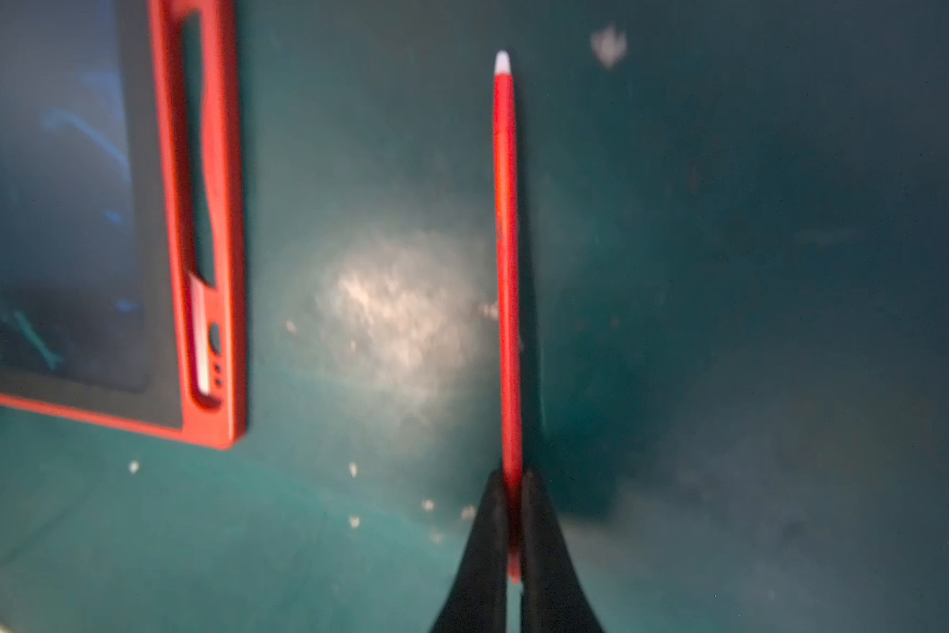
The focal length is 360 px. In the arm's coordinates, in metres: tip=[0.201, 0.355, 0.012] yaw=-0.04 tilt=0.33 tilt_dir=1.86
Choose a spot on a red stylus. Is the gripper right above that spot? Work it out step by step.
Red stylus: pixel (503, 74)
Where the gripper would land: (509, 491)
Gap right in the image: about -0.002 m
Gap up in the image: about 0.094 m
Image right, in the arm's axes = (cos(yaw), sin(yaw)) = (cos(-0.04), sin(-0.04)) = (0.999, -0.040)
Image up, in the arm's axes = (-sin(yaw), cos(yaw)) = (0.040, 0.999)
Move = gap right * image right + gap up * image up = -0.002 * (0.999, -0.040) + 0.094 * (0.040, 0.999) = (0.002, 0.094) m
Goal = tip + move = (0.201, 0.355) + (0.002, 0.094) = (0.203, 0.449) m
Distance to move = sqrt(0.002^2 + 0.094^2) = 0.094 m
Lined up (within 0.02 m)? 0.094 >= 0.02, so no
